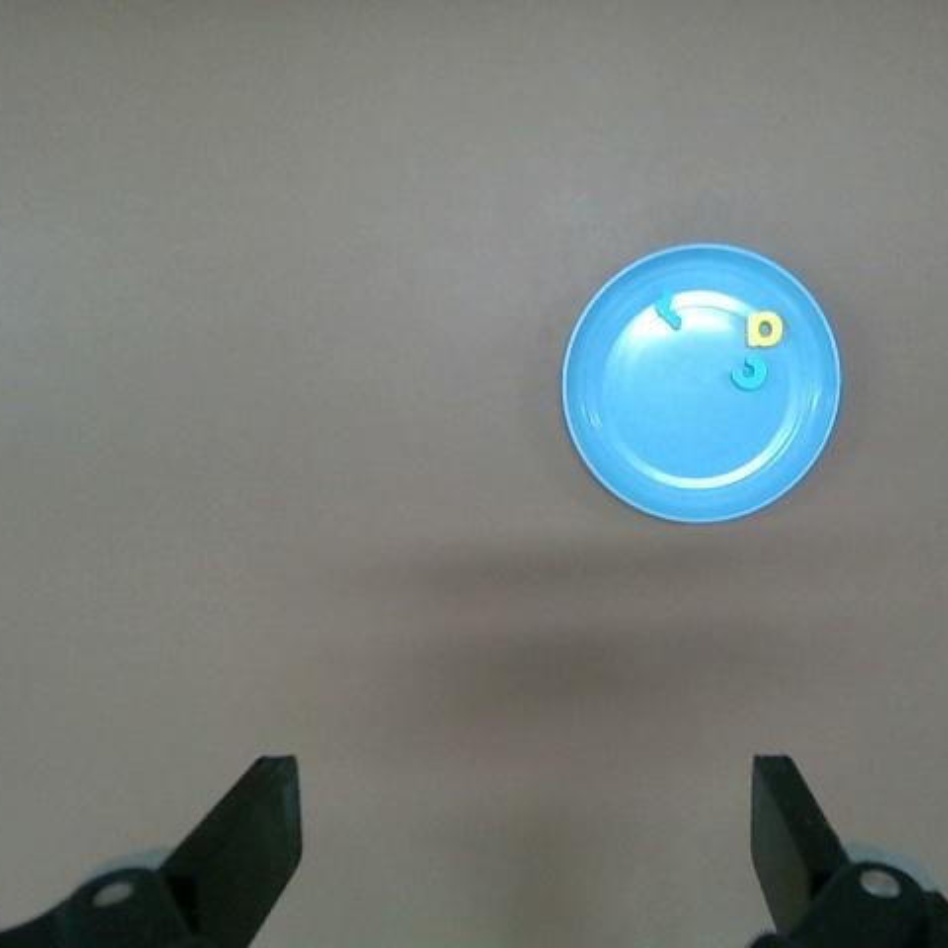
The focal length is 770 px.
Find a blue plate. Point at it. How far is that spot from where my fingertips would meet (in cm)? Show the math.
Where the fingertips would meet: at (528, 772), depth ≈ 16.4 cm
Blue plate: at (700, 374), depth ≈ 56.1 cm
Forward = object depth − fingertip depth = 56.1 − 16.4 = 39.7 cm
Right of the fingertips ≈ 10.1 cm
Down from the fingertips ≈ -14.2 cm
Distance = √(forward² + right² + down²) = √(39.7² + 10.1² + (-14.2)²) = 43.4 cm
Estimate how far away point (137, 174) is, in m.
0.564
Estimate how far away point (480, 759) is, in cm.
62.0
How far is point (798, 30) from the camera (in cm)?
53.1
